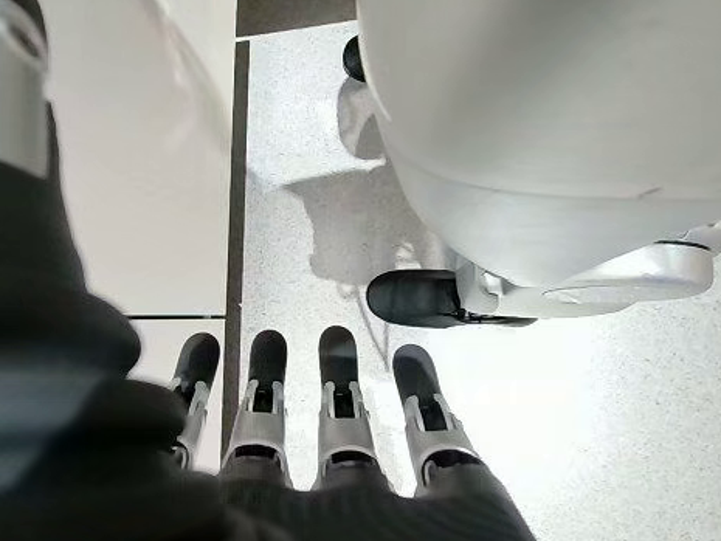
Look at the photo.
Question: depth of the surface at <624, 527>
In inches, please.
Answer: Its depth is about 20.9in.

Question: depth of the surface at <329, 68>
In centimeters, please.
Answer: The depth is 62.7cm.

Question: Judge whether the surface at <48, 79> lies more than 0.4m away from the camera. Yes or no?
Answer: no

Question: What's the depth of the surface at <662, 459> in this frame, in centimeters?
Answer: Looks like 53.6cm.

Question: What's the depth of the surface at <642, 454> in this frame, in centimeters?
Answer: Around 53.8cm.

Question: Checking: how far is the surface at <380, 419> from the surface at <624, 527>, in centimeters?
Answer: My estimate is 24.2cm.

